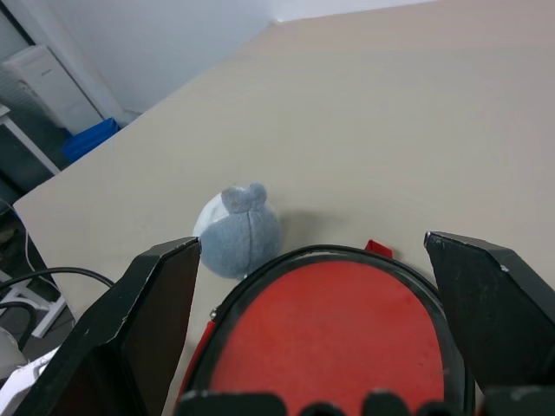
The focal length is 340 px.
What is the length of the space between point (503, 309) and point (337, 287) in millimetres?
166

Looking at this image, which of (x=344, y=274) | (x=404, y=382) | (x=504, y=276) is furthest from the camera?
(x=344, y=274)

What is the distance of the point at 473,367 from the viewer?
0.252 ft

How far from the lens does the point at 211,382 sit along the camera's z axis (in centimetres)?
20.4

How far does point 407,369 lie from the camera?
17.6 centimetres

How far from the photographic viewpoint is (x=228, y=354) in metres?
0.21

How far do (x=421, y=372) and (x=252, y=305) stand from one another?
0.362 ft

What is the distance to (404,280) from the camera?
210 millimetres

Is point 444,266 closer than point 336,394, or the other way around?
point 444,266

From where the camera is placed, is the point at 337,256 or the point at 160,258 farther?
the point at 337,256

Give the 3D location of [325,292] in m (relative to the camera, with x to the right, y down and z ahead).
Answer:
(0.035, 0.056, 0.229)

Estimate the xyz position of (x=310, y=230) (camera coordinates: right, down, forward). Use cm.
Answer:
(3.4, 2.1, 31.5)

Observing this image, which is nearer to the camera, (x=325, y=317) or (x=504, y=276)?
(x=504, y=276)

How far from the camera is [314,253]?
0.27 meters

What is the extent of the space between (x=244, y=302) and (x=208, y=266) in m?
0.06

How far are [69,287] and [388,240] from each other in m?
0.34

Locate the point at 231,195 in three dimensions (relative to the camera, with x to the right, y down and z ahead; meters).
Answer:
(-0.034, -0.011, 0.275)

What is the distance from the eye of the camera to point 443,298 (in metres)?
0.09

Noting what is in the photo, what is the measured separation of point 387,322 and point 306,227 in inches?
5.43

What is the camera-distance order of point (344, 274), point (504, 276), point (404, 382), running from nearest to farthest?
point (504, 276) < point (404, 382) < point (344, 274)

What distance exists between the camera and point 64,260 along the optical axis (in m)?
0.44

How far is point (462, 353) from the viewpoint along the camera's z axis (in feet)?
0.27

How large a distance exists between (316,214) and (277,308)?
12.2cm
